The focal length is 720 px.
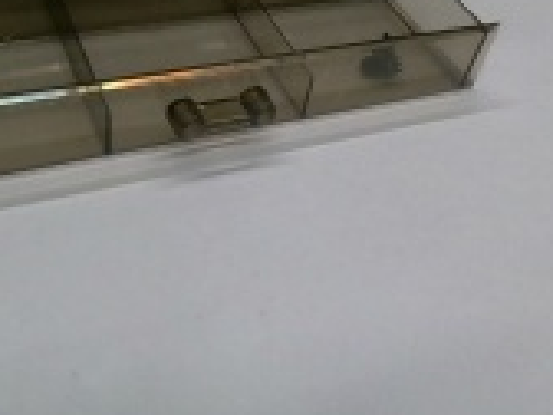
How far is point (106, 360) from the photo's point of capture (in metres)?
0.180

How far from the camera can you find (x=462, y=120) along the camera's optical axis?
0.273 m

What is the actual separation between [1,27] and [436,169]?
167mm

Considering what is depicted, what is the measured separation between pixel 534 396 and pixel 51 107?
15.7 cm

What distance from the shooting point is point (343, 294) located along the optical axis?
0.206m

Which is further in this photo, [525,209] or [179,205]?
[525,209]

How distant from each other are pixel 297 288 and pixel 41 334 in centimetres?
7.1

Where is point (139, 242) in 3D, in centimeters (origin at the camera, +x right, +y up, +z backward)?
(-4.0, -1.0, -20.8)

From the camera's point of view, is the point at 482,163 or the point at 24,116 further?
the point at 482,163

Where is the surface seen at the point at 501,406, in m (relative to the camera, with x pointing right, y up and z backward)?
(0.059, -0.052, -0.190)

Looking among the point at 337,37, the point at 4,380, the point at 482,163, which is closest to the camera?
the point at 4,380

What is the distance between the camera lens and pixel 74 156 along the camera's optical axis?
8.77 inches

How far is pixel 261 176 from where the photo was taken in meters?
0.234

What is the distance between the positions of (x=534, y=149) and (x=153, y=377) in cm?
16.8

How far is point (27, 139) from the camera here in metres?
0.209

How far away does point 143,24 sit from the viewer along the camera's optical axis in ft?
0.930

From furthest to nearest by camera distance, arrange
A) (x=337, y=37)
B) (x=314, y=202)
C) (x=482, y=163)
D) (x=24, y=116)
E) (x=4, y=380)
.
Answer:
(x=337, y=37)
(x=482, y=163)
(x=314, y=202)
(x=24, y=116)
(x=4, y=380)

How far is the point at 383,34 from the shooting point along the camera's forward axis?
305mm

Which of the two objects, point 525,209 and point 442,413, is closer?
point 442,413

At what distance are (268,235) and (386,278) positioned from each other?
0.123ft

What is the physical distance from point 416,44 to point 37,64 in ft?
0.446

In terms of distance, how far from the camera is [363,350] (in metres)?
0.195

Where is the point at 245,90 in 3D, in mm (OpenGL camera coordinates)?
(-10, 39, -235)
